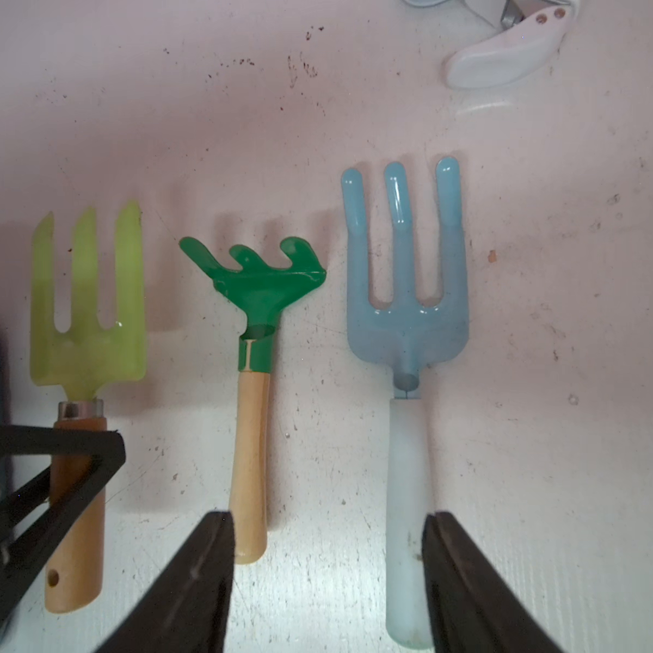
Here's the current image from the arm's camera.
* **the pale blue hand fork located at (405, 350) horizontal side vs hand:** Right.
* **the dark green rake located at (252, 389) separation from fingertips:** 11.4 centimeters.
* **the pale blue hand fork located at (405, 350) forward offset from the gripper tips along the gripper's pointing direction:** 10.2 centimeters.
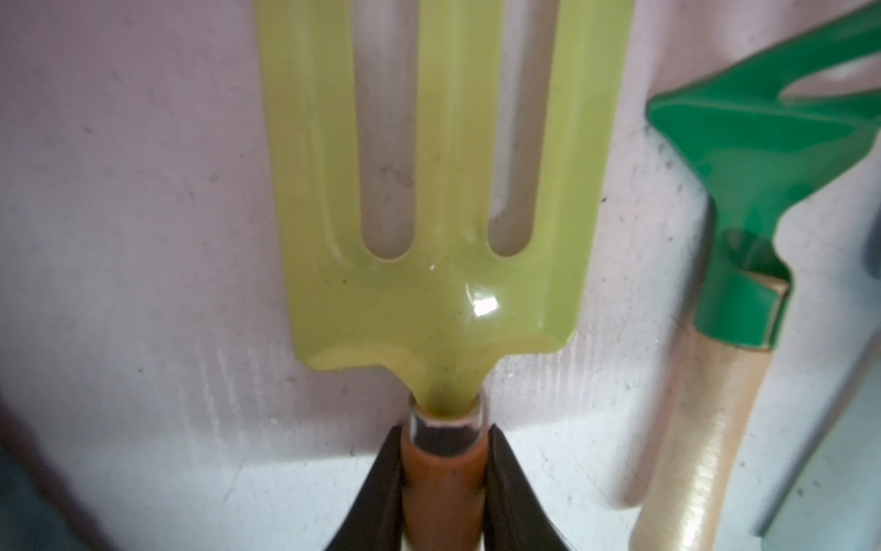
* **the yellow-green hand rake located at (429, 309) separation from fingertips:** 4.7 centimeters.
